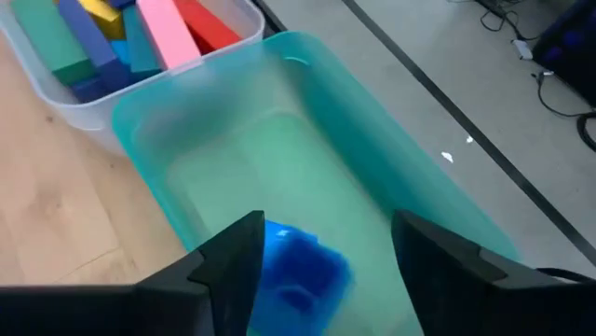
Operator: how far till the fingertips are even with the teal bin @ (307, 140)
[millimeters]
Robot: That'd be 126 millimetres.
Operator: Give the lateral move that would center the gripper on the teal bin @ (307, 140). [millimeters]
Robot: From here, 5 millimetres left.
